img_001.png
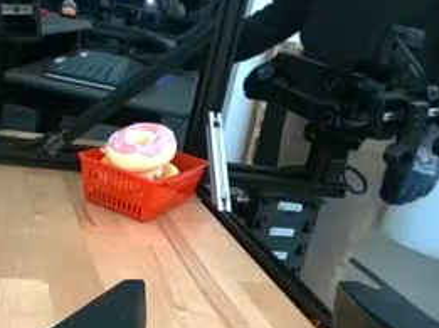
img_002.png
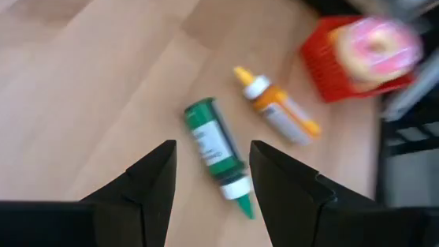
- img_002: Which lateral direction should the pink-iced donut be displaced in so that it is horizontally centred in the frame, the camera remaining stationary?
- Left.
